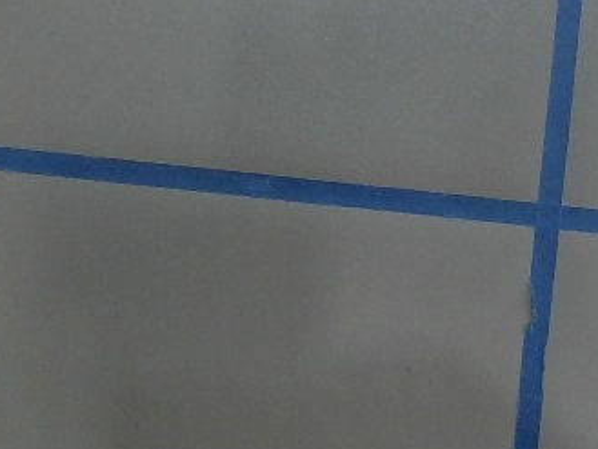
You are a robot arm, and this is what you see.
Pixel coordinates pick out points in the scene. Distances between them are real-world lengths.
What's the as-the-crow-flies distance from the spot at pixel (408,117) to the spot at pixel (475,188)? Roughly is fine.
0.04 m
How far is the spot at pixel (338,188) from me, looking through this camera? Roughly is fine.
0.35 m
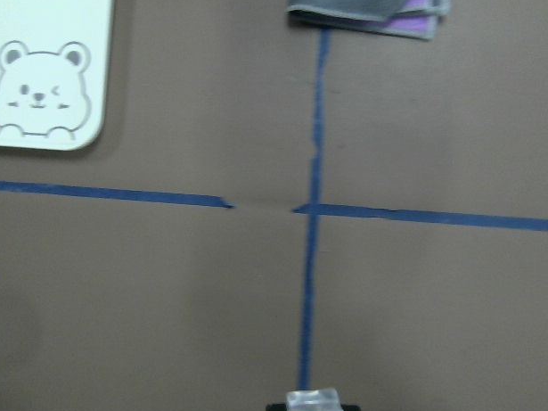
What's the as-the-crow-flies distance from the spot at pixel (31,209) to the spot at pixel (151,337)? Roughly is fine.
0.18 m
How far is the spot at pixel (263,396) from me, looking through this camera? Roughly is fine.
0.37 m
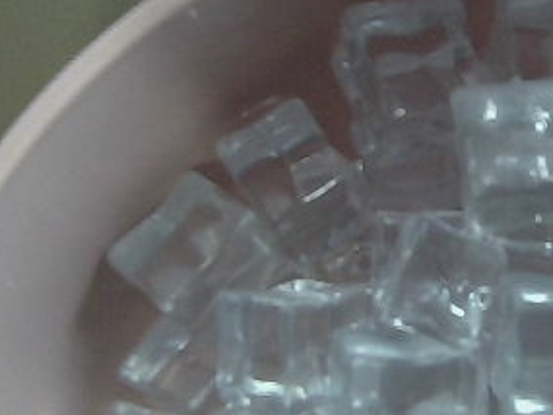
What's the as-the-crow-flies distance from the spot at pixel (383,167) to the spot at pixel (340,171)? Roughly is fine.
0.01 m
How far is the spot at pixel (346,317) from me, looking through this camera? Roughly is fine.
0.17 m
